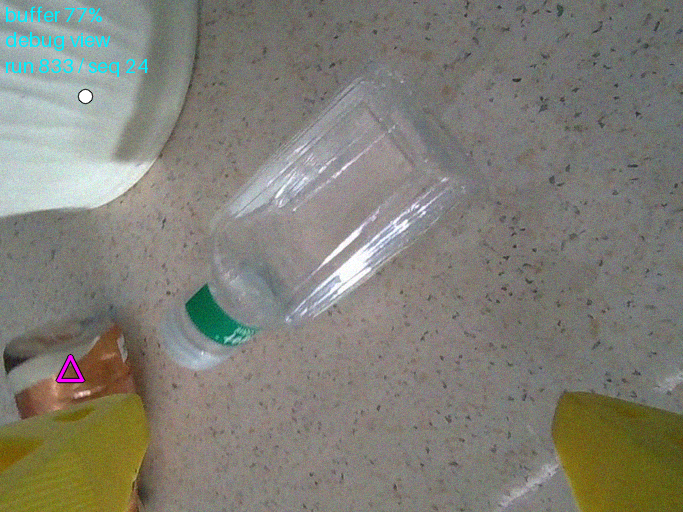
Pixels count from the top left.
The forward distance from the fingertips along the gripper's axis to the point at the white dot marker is 4.6 inches.
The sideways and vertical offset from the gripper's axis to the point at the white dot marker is 4.3 inches to the left and 2.2 inches up.
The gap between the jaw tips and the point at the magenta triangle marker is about 7.3 inches.
